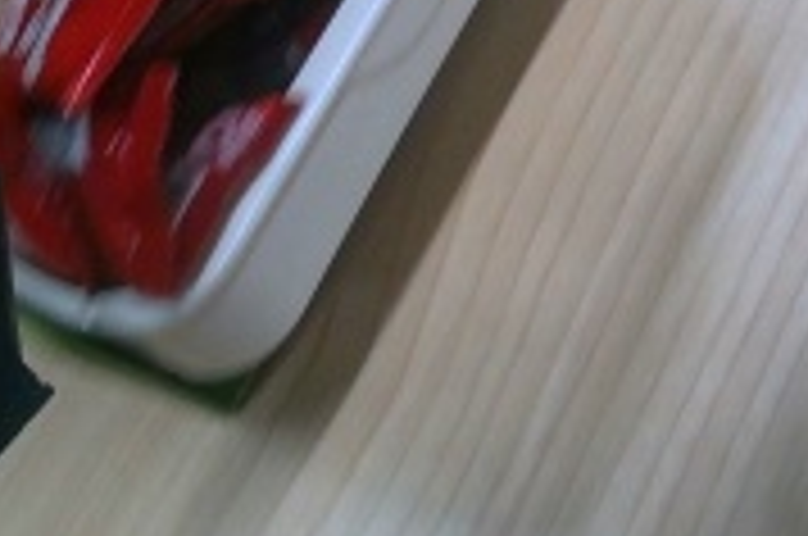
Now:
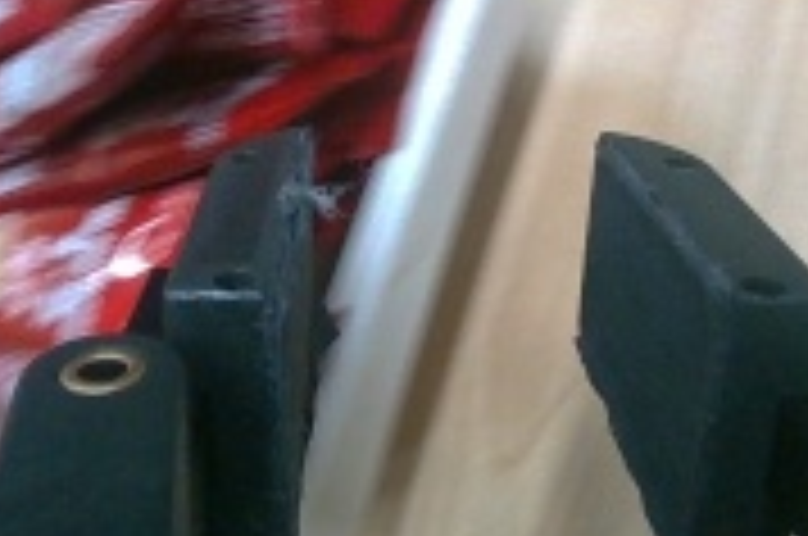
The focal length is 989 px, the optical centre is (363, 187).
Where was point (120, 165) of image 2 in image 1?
moved
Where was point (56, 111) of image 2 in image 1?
moved
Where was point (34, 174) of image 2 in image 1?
moved
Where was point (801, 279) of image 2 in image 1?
on the gripper
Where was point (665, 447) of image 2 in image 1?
on the gripper
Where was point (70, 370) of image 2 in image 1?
on the gripper
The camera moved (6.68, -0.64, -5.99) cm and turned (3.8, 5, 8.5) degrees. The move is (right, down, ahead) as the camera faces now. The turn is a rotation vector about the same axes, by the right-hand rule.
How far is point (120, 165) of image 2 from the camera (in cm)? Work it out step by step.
Same point in image 1: it moved, so can't triangulate
Estimated depth ≈ 15.2 cm
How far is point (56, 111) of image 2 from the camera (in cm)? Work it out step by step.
Same point in image 1: it moved, so can't triangulate
Estimated depth ≈ 15.8 cm
